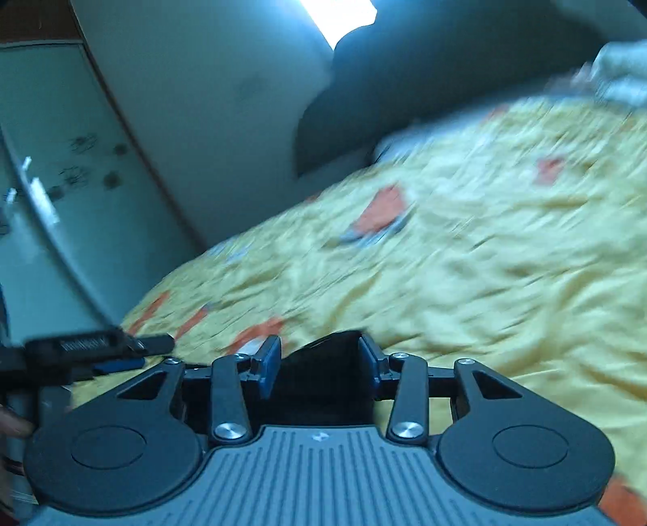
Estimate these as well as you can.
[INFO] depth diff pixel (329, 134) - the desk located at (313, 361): Desk not visible.
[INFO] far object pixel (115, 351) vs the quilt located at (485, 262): The quilt located at (485, 262).
